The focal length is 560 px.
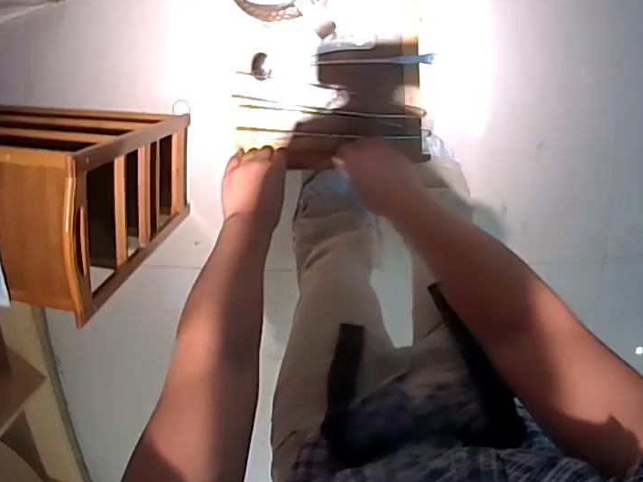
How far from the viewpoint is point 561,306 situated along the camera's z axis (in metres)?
0.383

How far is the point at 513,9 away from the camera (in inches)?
48.47

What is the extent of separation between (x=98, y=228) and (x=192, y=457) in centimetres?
71.8

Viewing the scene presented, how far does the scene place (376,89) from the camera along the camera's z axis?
70.6 centimetres

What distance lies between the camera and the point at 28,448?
1569 mm

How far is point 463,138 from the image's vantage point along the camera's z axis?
1336mm

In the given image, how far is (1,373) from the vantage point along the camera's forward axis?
59.60 inches

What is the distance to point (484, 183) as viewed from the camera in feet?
4.588

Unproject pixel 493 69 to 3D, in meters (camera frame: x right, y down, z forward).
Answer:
(0.428, -0.424, 1.301)

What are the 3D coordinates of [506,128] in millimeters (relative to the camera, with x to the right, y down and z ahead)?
(470, -279, 1342)

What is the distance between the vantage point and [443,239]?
1.576ft

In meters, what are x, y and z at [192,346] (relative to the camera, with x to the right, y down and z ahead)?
(-0.099, 0.083, 0.419)

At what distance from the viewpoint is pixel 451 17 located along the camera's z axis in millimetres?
1246
